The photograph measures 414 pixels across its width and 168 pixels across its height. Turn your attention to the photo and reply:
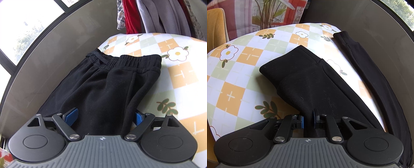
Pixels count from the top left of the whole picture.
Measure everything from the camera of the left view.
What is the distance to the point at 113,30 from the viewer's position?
2.160 feet

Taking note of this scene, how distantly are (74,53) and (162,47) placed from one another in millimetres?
583

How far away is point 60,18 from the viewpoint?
555mm

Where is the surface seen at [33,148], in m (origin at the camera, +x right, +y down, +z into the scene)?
(-0.041, 0.036, 0.037)

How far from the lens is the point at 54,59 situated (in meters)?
0.602

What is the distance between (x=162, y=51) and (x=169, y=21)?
0.187 metres

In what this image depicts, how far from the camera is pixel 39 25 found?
546mm

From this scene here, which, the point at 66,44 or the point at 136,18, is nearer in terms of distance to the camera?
the point at 136,18

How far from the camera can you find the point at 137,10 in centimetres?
25.7

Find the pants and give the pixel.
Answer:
[110,82]

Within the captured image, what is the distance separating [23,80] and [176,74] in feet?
2.824

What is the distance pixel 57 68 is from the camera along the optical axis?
2.096ft

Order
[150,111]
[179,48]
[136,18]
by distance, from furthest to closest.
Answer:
[136,18]
[179,48]
[150,111]

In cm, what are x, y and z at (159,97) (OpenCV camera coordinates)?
(9.5, 1.7, 14.0)

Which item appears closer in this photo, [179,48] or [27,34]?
[179,48]

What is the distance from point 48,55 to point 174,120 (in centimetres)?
71.7

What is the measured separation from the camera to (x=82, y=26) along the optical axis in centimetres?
56.4

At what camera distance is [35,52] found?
20.44 inches
